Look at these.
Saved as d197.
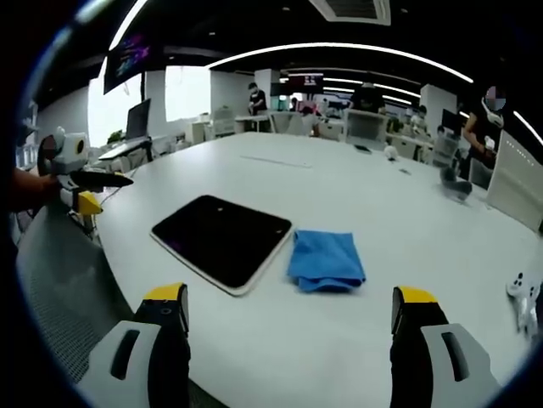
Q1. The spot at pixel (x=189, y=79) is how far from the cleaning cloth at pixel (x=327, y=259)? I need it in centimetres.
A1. 596.1

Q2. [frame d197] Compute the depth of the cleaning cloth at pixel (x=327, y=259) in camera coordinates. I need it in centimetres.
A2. 22.0

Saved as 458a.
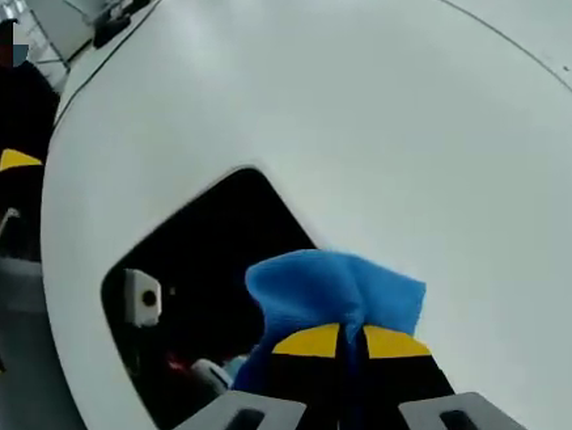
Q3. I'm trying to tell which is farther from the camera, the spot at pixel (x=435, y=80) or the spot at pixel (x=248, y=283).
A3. spot at pixel (x=435, y=80)

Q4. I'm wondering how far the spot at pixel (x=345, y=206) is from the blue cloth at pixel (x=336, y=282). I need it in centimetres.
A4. 5.3

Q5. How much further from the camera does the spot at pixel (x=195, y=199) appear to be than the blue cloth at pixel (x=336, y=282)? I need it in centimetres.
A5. 5.8

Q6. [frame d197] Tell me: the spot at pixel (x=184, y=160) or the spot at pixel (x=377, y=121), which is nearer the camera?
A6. spot at pixel (x=184, y=160)

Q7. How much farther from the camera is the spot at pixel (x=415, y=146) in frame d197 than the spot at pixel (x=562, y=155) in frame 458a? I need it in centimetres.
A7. 195.5

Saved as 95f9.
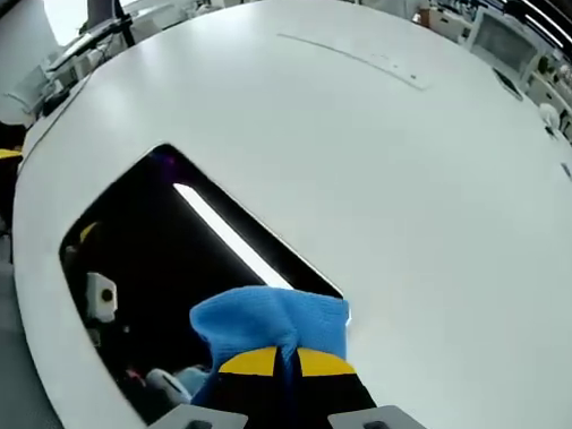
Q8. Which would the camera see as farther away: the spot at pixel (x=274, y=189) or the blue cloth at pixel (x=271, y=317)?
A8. spot at pixel (x=274, y=189)

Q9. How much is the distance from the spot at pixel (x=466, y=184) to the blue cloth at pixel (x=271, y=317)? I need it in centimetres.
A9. 22.4

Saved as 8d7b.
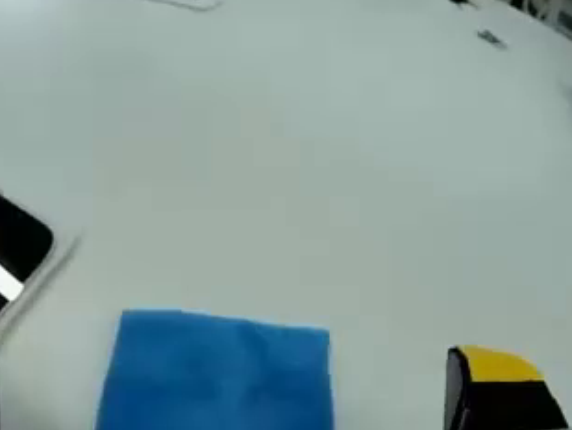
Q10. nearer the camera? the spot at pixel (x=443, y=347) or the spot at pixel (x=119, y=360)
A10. spot at pixel (x=119, y=360)

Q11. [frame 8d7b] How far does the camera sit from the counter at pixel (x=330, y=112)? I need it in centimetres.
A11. 30.1

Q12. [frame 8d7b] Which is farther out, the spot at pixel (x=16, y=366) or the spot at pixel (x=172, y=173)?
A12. spot at pixel (x=172, y=173)

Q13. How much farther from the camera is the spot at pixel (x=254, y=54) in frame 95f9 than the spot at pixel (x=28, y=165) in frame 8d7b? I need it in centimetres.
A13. 10.8

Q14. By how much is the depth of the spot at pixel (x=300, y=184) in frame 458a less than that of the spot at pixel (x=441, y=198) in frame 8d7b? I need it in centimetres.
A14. 9.0

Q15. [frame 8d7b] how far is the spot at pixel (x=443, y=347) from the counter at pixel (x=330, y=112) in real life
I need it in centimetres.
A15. 19.2

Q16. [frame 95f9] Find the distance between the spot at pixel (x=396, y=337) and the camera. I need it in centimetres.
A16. 12.9

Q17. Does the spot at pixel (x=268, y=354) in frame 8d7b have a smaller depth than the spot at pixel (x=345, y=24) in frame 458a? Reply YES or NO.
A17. YES

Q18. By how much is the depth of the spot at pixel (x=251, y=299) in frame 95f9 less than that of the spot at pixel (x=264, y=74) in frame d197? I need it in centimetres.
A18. 521.6

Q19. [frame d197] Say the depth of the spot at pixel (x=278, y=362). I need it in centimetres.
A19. 12.2

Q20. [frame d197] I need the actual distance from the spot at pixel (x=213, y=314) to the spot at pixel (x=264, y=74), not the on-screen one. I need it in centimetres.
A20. 727.3

